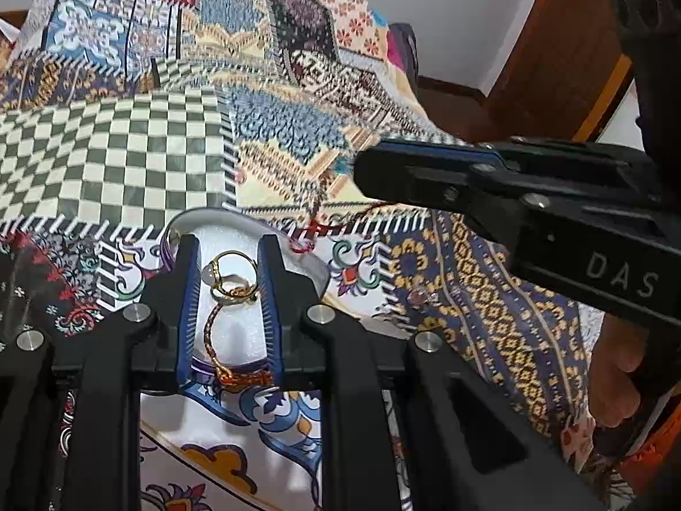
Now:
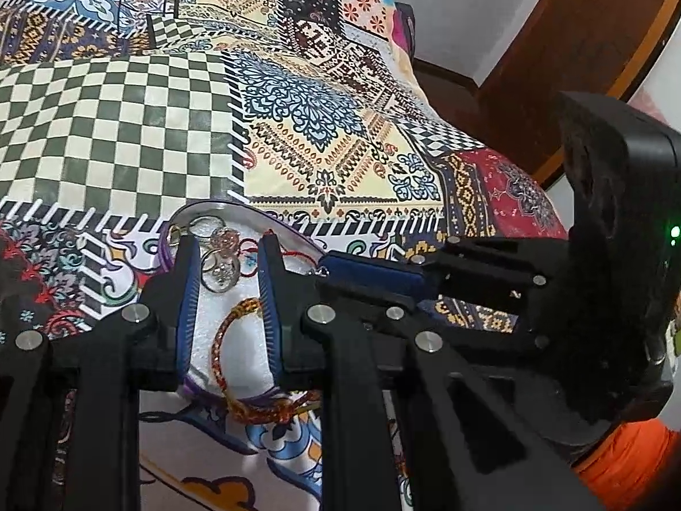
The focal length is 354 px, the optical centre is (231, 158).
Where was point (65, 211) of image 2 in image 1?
[84, 224]
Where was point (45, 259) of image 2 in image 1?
[68, 263]
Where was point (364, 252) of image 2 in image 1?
[349, 250]
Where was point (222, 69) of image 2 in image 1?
[215, 102]
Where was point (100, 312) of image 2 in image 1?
[113, 305]
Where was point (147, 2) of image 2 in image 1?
[151, 45]
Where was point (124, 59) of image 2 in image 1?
[130, 98]
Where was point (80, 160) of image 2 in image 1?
[95, 182]
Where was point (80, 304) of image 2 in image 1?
[96, 299]
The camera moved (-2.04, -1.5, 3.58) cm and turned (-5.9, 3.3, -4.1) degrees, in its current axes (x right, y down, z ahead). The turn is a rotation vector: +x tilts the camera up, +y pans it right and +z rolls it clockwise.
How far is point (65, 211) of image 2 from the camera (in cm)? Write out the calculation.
Match in image 1: (84, 224)
Lens distortion: too large to triangulate
Depth by eye ≈ 17.4 cm
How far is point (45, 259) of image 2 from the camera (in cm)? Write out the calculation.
Match in image 1: (68, 263)
Lens distortion: too large to triangulate
Depth by eye ≈ 15.9 cm
